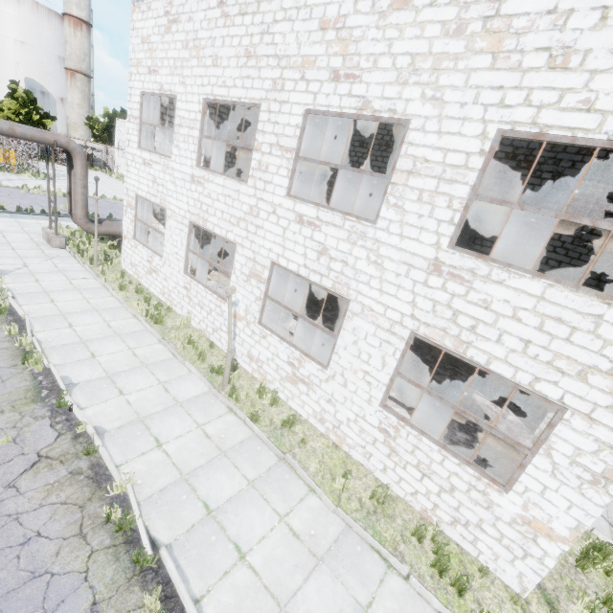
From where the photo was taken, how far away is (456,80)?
18.2ft

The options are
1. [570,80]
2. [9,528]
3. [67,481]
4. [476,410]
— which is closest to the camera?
[570,80]

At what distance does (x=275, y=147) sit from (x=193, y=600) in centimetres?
966

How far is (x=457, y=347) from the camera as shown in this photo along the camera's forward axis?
6.14 meters

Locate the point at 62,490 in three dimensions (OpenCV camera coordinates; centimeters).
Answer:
(-449, 340, 565)

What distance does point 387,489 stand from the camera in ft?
23.4

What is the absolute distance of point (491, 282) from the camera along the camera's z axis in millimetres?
5625

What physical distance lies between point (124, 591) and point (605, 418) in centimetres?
793

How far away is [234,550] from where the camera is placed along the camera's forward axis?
5484 millimetres

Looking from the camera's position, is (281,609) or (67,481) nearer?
(281,609)

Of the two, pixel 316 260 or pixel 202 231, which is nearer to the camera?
pixel 316 260

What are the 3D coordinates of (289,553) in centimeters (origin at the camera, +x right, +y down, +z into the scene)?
(-31, 456, 567)

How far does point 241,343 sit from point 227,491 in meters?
4.83

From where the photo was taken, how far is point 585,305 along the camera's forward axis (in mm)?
4867

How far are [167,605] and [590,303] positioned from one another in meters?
7.99

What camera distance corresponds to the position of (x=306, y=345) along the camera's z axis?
12.3 metres

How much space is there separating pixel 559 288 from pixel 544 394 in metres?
1.85

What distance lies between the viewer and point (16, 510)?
5207 millimetres

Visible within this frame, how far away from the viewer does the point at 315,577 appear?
5.41 meters

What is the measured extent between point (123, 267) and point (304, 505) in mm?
14437

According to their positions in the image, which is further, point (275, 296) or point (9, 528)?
point (275, 296)

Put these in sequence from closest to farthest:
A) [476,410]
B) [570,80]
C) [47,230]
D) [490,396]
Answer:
[570,80] < [476,410] < [490,396] < [47,230]

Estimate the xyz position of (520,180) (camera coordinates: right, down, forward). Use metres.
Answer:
(8.76, -5.16, 12.55)
